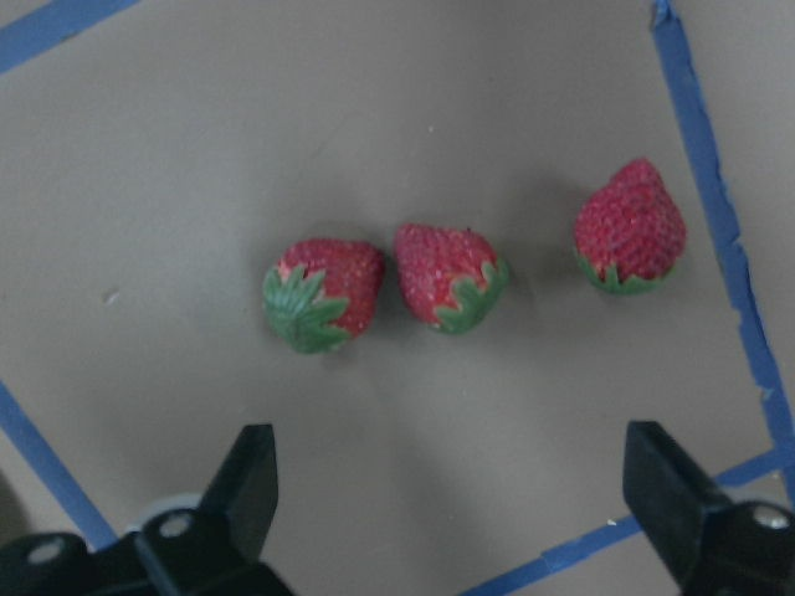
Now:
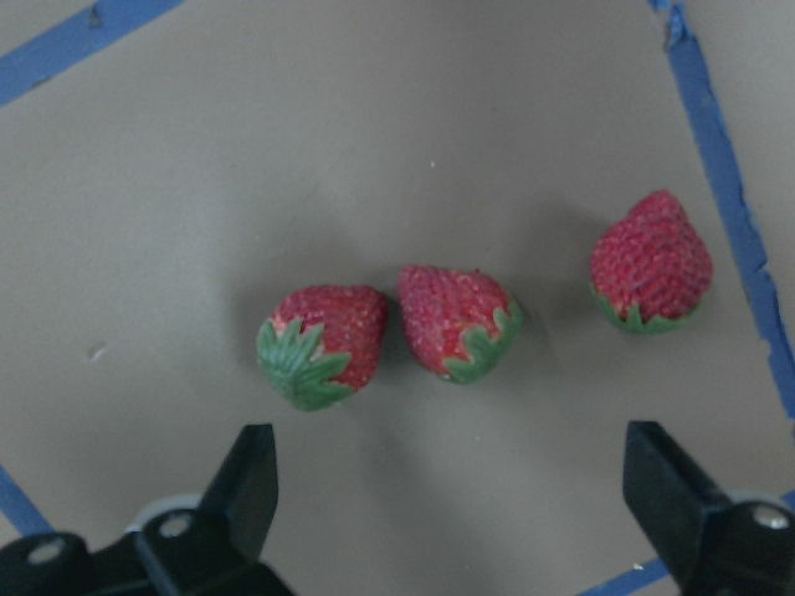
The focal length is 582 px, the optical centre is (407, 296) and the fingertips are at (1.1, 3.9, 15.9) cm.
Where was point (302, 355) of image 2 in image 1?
[304, 298]
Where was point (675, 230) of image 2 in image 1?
[651, 195]
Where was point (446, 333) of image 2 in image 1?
[437, 283]
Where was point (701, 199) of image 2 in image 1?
[679, 171]
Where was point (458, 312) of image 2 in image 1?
[449, 263]
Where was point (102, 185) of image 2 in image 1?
[122, 137]
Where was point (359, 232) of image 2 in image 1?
[361, 191]
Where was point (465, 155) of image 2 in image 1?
[461, 122]
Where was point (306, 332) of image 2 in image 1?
[308, 277]
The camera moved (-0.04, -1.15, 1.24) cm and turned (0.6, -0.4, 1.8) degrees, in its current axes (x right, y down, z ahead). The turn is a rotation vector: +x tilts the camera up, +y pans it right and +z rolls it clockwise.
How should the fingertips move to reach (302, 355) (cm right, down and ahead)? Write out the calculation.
Match in image 1: (304, 298)
Lens distortion: small
With the camera's turn undone = (304, 298) rotated by (-0.6, 0.4, -1.8) degrees = (308, 307)
Disparity in y = 307 - 355 = -48 px
Pixels from centre = 307 - 296 = 11 px
Depth = (focal length * move down - pixels from centre * move ahead) / disparity = (582 * (-1.15) - 11 * 1.24) / (-48) = (-669.3 - 13.64) / (-48) = -682.94 / (-48) = 14.2 cm
Right of the camera = (x - centre x) * depth / focal length = (302 - 407) * 14.2 / 582 = -2.6 cm
Down from the camera = (y - centre y) * depth / focal length = (355 - 296) * 14.2 / 582 = 1.4 cm
From the fingertips = (right, down, depth) - fingertips = (-2.6, 1.4, 14.2) - (1.1, 3.9, 15.9) = (-3.7, -2.5, -1.7) cm
Between the fingers? no
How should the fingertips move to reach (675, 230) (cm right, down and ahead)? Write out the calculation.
Match in image 1: (651, 195)
Lens distortion: small
With the camera's turn undone = (651, 195) rotated by (-0.6, 0.4, -1.8) degrees = (652, 193)
Disparity in y = 193 - 230 = -37 px
Pixels from centre = 193 - 296 = -103 px
Depth = (focal length * move down - pixels from centre * move ahead) / disparity = (582 * (-1.15) - (-103) * 1.24) / (-37) = (-669.3 - (-127.72)) / (-37) = -541.58 / (-37) = 14.6 cm
Right of the camera = (x - centre x) * depth / focal length = (675 - 407) * 14.6 / 582 = 6.7 cm
Down from the camera = (y - centre y) * depth / focal length = (230 - 296) * 14.6 / 582 = -1.7 cm
From the fingertips = (right, down, depth) - fingertips = (6.7, -1.7, 14.6) - (1.1, 3.9, 15.9) = (5.6, -5.6, -1.3) cm
Between the fingers? no
